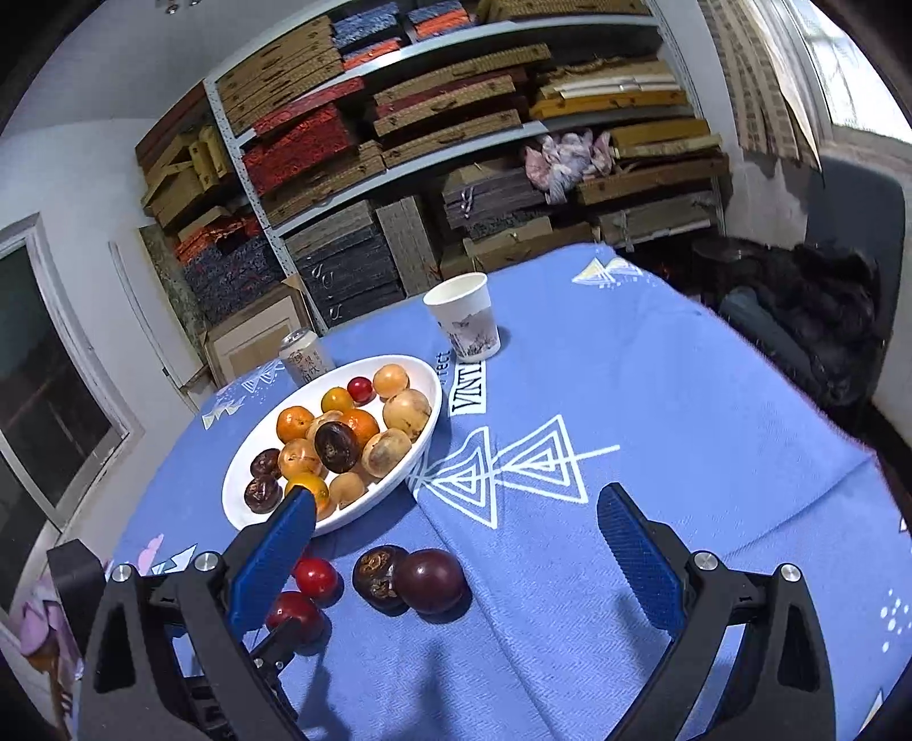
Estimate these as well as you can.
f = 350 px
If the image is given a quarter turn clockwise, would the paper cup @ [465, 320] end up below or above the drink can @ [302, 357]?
Below.
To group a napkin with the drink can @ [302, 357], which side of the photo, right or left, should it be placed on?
Left.
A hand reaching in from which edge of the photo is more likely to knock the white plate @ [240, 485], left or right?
Left.
